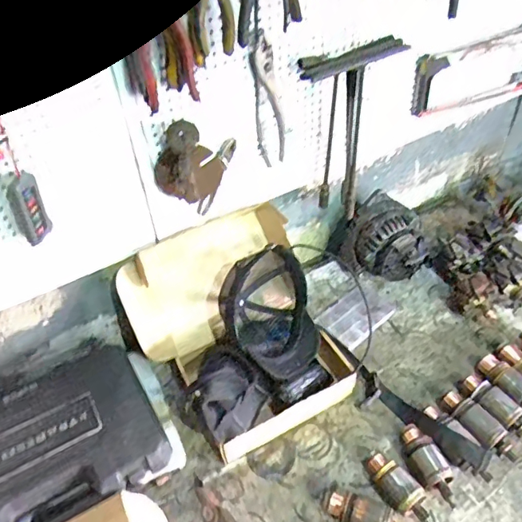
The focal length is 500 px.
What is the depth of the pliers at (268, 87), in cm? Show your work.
Edges: (256, 32), (271, 166)
Physical span across the line of sight ≈ 22.3 cm
Span in the image = sqrt((271 - 256)^2 + (166 - 32)^2) = 135 px
Depth = focal length * physical span / span in the image = 500 * 22.3 / 135 = 82.6 cm
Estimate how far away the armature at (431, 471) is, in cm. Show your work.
Edges: (400, 434), (455, 506)
Physical span across the line of sight ≈ 14.8 cm
Span in the image = sqrt((455 - 400)^2 + (506 - 434)^2) = 91 px
Depth = focal length * physical span / span in the image = 500 * 14.8 / 91 = 81.3 cm
